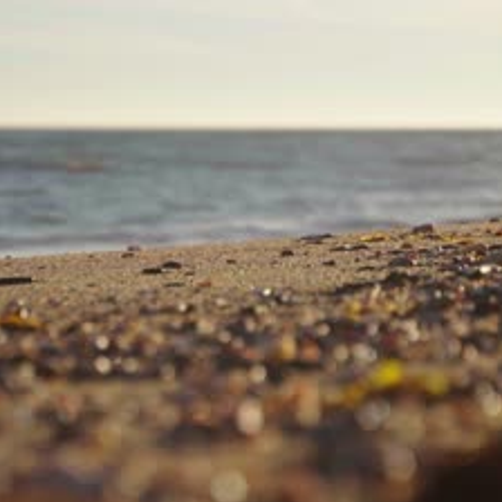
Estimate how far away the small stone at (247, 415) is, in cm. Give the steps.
Endpoints: (249, 398), (249, 436)
Physical span ~ 9.7 cm
Span in the image = 436 - 398 = 38 px
Focal length ~ 1100 px
Depth = focal length * physical span / span in the image = 1100 * 9.7 / 38 = 280.8 cm
